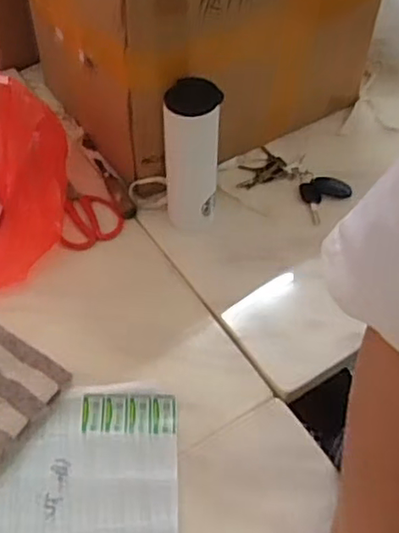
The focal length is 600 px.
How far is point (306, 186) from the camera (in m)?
0.91
